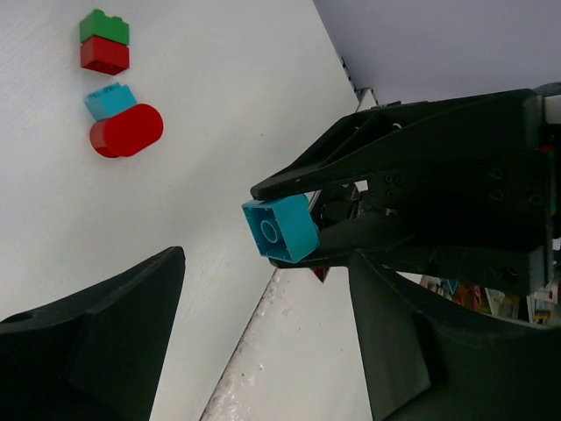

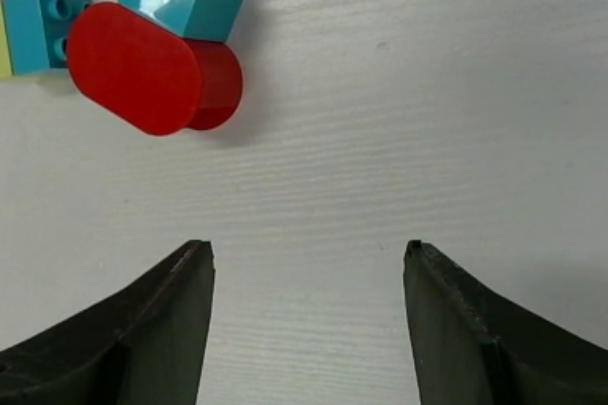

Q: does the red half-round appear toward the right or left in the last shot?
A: Left
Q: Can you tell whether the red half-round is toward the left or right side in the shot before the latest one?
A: Left
